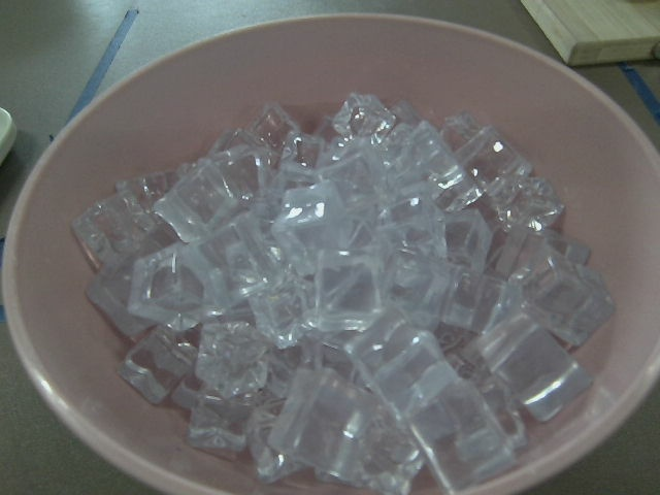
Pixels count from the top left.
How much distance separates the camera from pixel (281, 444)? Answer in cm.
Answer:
14.0 centimetres
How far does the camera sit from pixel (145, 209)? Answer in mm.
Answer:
188 millimetres
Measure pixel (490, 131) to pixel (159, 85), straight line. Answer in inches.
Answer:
5.5 inches
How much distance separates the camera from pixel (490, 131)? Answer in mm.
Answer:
207 millimetres
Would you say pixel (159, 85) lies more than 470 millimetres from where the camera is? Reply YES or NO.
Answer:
NO
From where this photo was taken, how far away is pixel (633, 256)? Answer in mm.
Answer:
153 millimetres
